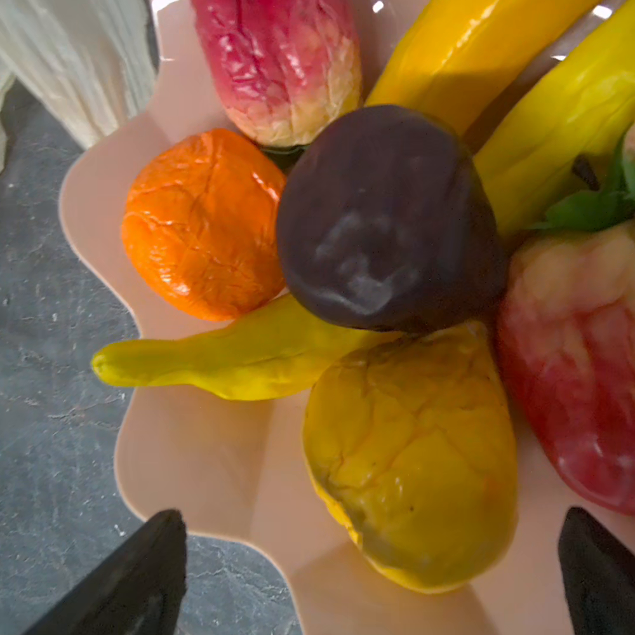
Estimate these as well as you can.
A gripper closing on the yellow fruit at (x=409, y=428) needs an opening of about 5.3 cm.
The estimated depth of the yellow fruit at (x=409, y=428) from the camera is 10.2 cm.
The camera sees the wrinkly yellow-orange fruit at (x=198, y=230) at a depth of 13.2 cm.
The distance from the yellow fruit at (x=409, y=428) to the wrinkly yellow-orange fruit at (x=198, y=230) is 8.5 cm.
